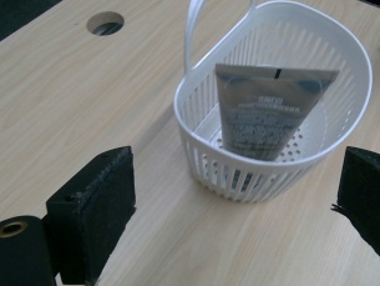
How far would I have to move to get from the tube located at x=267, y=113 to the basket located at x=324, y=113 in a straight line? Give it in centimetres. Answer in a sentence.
The segment joining the tube located at x=267, y=113 and the basket located at x=324, y=113 has a length of 12.9 cm.

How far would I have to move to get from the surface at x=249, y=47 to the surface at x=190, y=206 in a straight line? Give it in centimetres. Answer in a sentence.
The segment joining the surface at x=249, y=47 and the surface at x=190, y=206 has a length of 15.9 cm.

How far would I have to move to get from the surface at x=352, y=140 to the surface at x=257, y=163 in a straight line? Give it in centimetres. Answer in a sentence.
The segment joining the surface at x=352, y=140 and the surface at x=257, y=163 has a length of 17.6 cm.

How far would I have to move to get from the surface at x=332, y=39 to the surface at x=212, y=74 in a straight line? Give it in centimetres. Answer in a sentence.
The segment joining the surface at x=332, y=39 and the surface at x=212, y=74 has a length of 10.7 cm.

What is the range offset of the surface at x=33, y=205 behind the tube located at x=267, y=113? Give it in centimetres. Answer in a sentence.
How much farther the surface at x=33, y=205 is than the tube located at x=267, y=113 from the camera: 10.1 cm.

